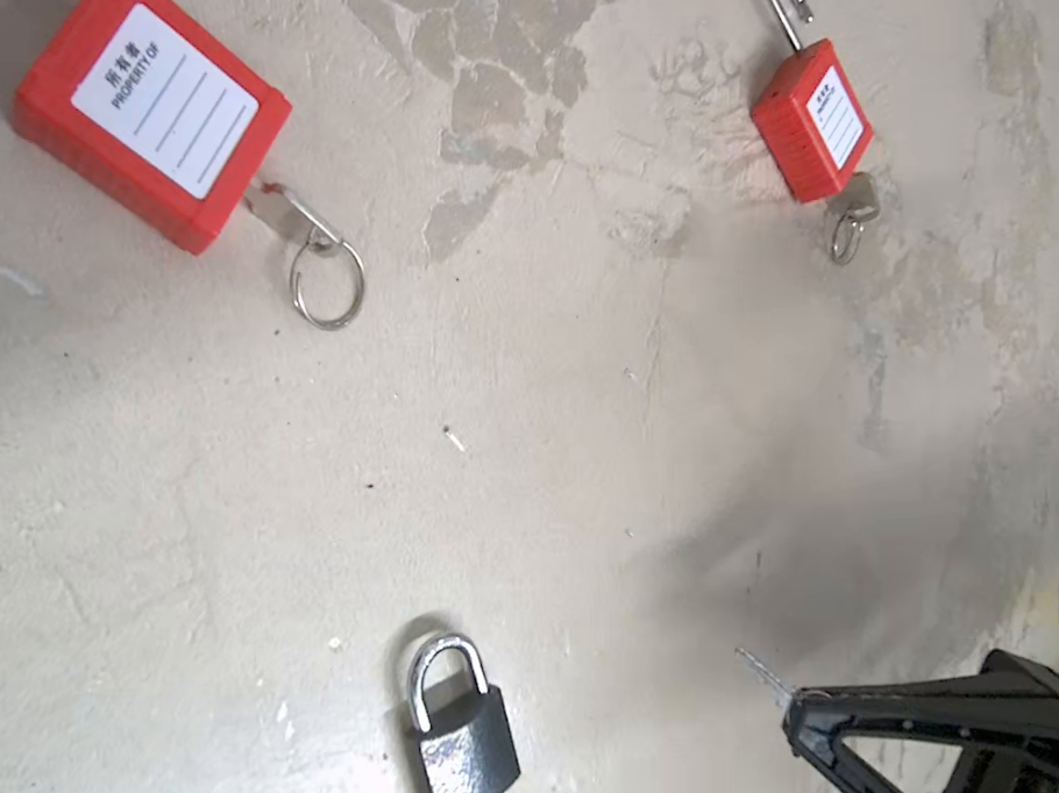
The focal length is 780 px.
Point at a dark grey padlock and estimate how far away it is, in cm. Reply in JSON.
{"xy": [467, 748], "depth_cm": 23.1}
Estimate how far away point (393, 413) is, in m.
0.228
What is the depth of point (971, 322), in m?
0.438
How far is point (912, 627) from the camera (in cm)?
40.3
